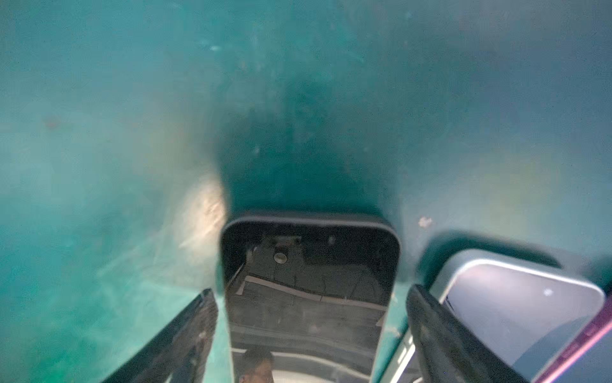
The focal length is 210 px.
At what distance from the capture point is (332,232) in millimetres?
84

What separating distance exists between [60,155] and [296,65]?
0.307 ft

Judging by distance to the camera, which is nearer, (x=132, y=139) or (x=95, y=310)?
(x=132, y=139)

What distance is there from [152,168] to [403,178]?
9.8cm

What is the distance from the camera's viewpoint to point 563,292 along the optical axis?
0.105m

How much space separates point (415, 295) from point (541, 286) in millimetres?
68

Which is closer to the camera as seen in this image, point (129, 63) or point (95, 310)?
point (129, 63)

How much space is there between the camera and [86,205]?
87 millimetres

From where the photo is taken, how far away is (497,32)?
0.231ft

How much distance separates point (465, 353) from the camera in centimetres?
6.3

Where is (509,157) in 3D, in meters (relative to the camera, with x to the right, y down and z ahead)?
(0.079, -0.007, 0.084)

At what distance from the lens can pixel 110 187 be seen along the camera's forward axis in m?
0.085

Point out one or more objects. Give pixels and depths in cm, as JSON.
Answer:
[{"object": "black phone", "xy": [308, 315], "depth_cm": 9.6}, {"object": "desk", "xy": [132, 132], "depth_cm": 7.8}, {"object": "pale-rimmed phone", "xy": [516, 315], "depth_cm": 10.8}]

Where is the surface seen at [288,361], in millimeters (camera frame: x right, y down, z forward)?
(-9, 85, 105)

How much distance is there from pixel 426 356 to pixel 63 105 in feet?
0.518

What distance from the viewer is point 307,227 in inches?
3.28

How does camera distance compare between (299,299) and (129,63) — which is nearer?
(129,63)

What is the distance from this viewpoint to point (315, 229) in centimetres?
8.3
